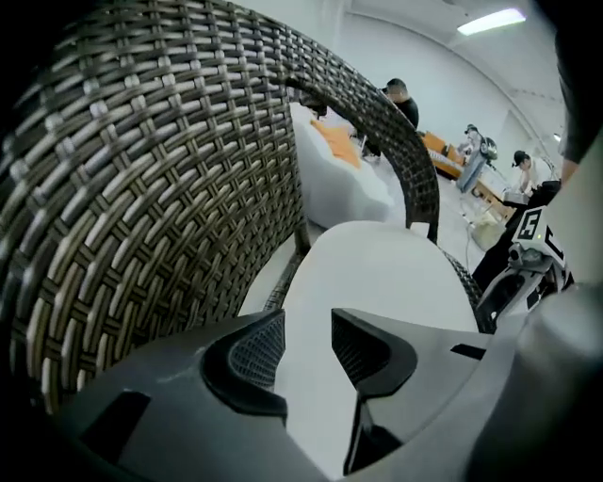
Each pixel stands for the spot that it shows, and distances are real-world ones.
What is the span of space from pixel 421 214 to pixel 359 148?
1530 mm

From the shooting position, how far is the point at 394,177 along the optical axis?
1.477m

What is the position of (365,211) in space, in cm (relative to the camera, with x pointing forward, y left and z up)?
(56.7, -25.2, 12.0)

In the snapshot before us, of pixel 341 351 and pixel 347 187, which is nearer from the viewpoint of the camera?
pixel 341 351

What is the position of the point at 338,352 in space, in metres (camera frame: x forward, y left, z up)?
(0.080, -0.023, -0.076)

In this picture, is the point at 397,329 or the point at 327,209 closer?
the point at 397,329

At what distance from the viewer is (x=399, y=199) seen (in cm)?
116.1

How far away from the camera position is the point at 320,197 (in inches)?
22.95

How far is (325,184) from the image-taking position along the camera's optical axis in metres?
0.529

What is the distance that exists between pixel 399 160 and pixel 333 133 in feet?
2.409

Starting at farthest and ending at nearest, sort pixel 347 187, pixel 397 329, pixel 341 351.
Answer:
pixel 347 187 → pixel 341 351 → pixel 397 329

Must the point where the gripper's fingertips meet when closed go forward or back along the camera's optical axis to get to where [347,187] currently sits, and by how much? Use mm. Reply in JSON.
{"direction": "forward", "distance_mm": 390}

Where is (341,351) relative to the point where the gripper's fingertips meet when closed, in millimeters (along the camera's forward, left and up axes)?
(-33, -15, -19)

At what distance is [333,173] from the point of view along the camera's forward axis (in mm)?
492

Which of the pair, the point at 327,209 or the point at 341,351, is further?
the point at 327,209

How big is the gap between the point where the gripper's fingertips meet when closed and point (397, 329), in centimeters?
6.9

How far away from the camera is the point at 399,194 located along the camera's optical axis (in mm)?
1225

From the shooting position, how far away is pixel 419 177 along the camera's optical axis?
196 mm

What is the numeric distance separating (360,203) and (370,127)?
1.295ft

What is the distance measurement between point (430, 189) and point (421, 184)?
2.1cm

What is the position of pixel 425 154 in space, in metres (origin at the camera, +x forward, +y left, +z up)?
(0.175, -0.201, 0.143)

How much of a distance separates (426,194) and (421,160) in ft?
0.204

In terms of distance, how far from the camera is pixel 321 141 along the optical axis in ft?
1.668

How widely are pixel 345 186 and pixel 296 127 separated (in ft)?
1.006

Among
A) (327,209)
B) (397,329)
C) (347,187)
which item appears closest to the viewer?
(397,329)

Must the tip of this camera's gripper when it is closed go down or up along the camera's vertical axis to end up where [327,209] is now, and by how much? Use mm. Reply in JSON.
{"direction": "up", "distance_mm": 186}

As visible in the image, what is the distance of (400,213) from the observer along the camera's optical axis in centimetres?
101.7
